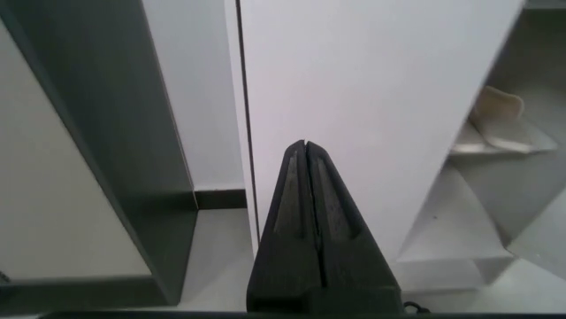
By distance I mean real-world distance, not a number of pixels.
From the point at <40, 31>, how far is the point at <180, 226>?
17.4 in
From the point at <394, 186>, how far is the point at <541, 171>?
11.2 in
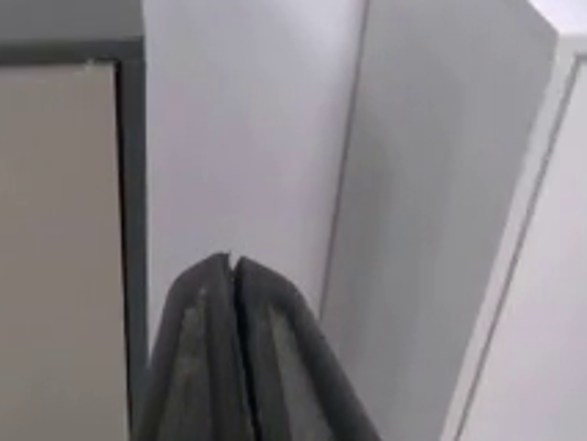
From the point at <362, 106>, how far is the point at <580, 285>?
9.1 in
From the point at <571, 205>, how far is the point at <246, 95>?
11.3 in
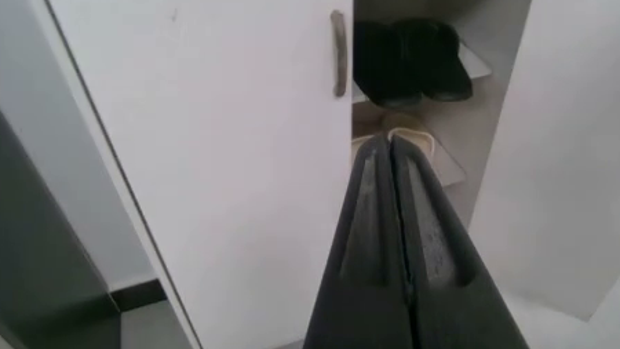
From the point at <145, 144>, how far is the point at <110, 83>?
2.8 in
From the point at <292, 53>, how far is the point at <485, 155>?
14.6 in
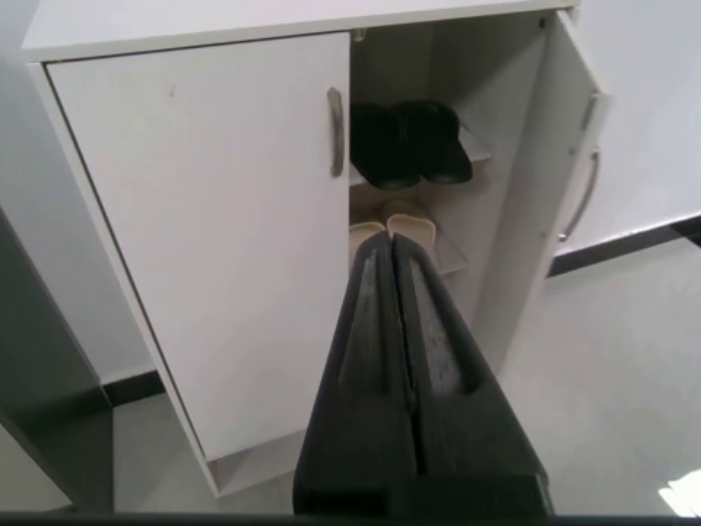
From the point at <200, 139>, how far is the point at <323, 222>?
6.4 in
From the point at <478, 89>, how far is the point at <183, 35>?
16.2 in
